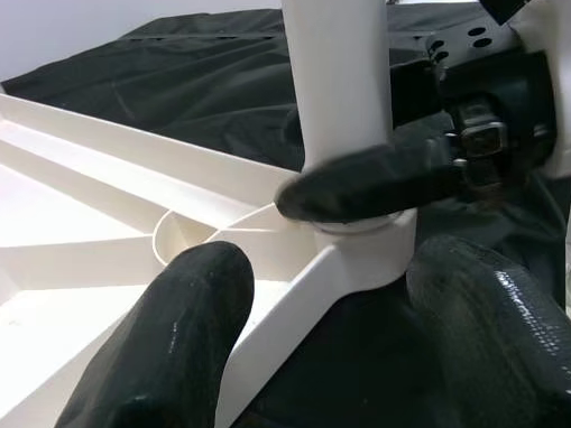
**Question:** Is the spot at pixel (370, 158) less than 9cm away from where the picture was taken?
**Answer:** No

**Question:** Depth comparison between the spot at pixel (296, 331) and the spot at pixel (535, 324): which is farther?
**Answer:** The spot at pixel (296, 331)

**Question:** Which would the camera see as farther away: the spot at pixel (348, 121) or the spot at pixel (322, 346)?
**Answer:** The spot at pixel (322, 346)

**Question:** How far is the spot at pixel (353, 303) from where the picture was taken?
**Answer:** 21.7cm

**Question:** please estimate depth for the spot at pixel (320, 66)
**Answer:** 15.7cm

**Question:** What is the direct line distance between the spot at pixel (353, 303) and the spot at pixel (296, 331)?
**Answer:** 4.2cm

